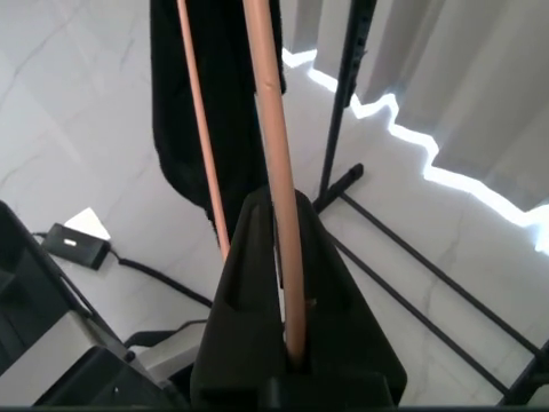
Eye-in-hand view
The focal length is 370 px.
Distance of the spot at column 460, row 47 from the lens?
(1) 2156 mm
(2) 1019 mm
2
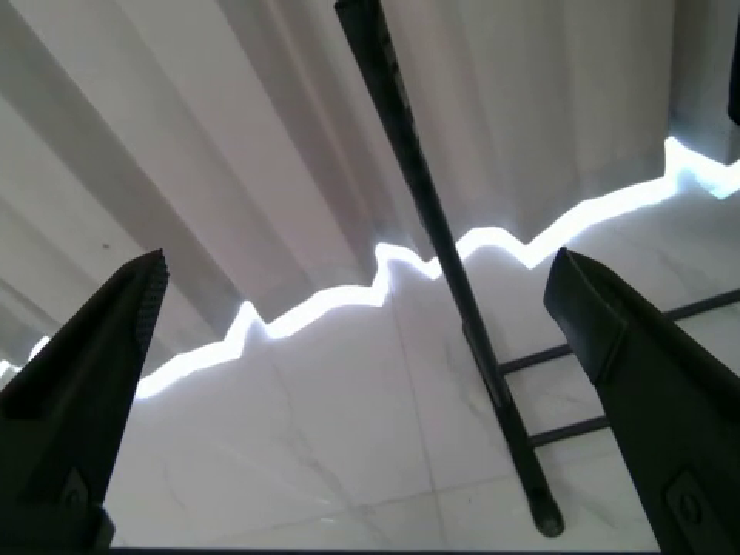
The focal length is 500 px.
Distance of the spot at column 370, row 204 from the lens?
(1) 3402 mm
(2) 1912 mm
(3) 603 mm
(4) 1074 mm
4
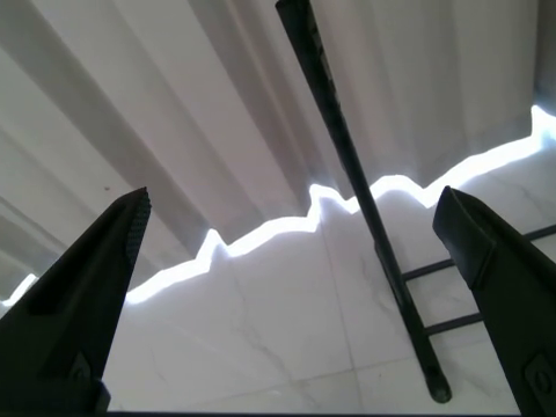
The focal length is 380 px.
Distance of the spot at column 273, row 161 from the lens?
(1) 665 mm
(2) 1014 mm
2
